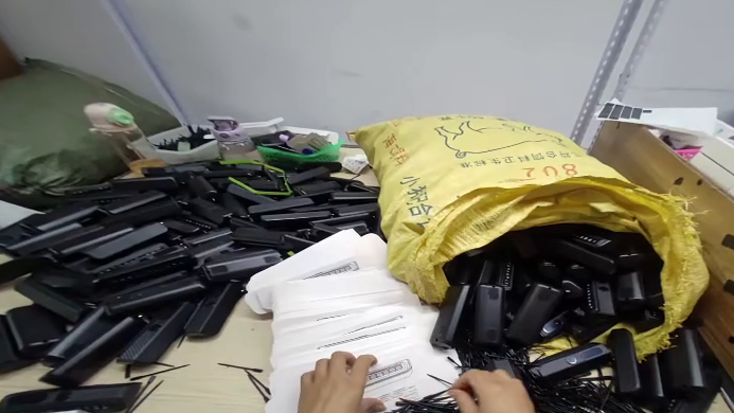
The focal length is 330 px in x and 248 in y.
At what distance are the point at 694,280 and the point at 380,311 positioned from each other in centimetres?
44.9

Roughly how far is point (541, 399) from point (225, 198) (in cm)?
81.8

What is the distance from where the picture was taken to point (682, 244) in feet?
1.16

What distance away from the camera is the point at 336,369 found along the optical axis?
0.35 m

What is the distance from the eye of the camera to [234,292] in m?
0.59

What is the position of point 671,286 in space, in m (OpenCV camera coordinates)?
(0.423, 0.136, 0.363)

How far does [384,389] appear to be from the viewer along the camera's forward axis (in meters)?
0.37

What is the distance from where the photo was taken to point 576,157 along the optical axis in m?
0.58

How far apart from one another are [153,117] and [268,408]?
1.43 m

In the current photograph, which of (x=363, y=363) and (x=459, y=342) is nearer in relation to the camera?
(x=363, y=363)

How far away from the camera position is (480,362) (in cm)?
38.2

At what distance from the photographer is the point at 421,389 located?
0.37m

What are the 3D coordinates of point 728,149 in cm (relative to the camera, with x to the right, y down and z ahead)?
(55.4, -13.2, 44.1)

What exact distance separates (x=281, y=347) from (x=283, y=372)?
0.141 ft

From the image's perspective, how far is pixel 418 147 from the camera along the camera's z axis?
71.9 cm

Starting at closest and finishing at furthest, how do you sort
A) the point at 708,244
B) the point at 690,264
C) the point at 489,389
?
the point at 489,389, the point at 690,264, the point at 708,244

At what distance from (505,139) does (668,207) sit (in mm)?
349

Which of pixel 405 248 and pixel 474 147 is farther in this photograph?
pixel 474 147

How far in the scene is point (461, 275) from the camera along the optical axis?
1.643 ft

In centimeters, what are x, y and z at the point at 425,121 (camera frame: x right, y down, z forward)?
(13.5, -23.9, 79.3)

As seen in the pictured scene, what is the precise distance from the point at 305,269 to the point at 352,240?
0.10 meters

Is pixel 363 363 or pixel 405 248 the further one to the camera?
pixel 405 248

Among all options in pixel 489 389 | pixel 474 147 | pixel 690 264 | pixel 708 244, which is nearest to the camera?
pixel 489 389
